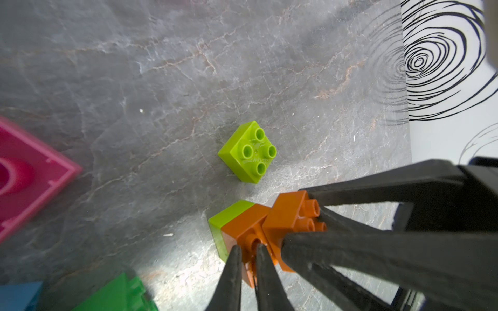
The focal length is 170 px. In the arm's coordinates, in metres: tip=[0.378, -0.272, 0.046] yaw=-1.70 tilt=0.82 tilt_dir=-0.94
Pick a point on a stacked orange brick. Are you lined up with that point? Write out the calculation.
Stacked orange brick: at (243, 228)
Going straight down, the gripper lands at: (225, 240)
Error right in the picture ≈ -0.001 m
Error up in the picture ≈ 0.012 m
Picture right, in the arm's axes = (cos(yaw), sin(yaw)) = (cos(-1.70), sin(-1.70)) = (-0.129, -0.992)
Picture up, in the arm's axes = (-sin(yaw), cos(yaw)) = (0.992, -0.129)
Move = error right × picture right + error up × picture up = -0.001 × (-0.129, -0.992) + 0.012 × (0.992, -0.129) = (0.012, -0.001) m
Goal = tip + move = (0.378, -0.272) + (0.012, -0.001) = (0.390, -0.273) m
Length of the move = √(0.012² + (-0.001)²) = 0.012 m
Lined up (within 0.02 m)? 0.012 < 0.02, so yes
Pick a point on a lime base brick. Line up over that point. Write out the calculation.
Lime base brick: at (228, 214)
Going straight down, the gripper lands at: (225, 240)
Error right in the picture ≈ 0.005 m
Error up in the picture ≈ 0.014 m
Picture right, in the arm's axes = (cos(yaw), sin(yaw)) = (cos(-1.70), sin(-1.70)) = (-0.129, -0.992)
Picture up, in the arm's axes = (-sin(yaw), cos(yaw)) = (0.992, -0.129)
Move = error right × picture right + error up × picture up = 0.005 × (-0.129, -0.992) + 0.014 × (0.992, -0.129) = (0.013, -0.007) m
Goal = tip + move = (0.378, -0.272) + (0.013, -0.007) = (0.391, -0.279) m
Length of the move = √(0.013² + (-0.007)²) = 0.015 m
Lined up before moving (within 0.02 m)? 0.015 < 0.02, so yes
